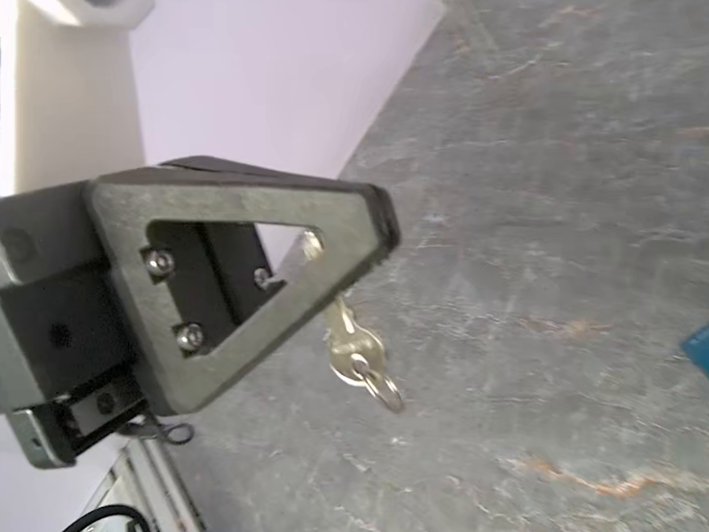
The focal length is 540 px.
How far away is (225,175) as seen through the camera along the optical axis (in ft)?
0.496

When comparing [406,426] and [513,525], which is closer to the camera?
[513,525]

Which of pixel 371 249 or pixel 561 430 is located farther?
pixel 561 430

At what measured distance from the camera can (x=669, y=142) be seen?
0.425 metres

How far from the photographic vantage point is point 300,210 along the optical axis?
139mm

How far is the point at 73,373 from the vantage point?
0.483ft

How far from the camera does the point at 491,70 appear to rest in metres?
0.627

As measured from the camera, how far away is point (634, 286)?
382 millimetres

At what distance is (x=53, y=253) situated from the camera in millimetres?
143

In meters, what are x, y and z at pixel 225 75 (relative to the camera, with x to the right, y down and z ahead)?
(-0.155, -0.216, 0.691)

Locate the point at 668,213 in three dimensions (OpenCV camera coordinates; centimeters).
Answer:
(23.3, -3.5, 39.5)

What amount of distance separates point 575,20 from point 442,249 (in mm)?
267

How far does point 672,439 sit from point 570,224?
18.5cm

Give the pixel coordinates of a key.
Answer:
[353, 349]

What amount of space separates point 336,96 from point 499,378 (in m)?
0.485

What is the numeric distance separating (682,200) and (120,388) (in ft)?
1.296

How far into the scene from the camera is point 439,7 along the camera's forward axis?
0.827 metres

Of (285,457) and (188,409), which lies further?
(285,457)
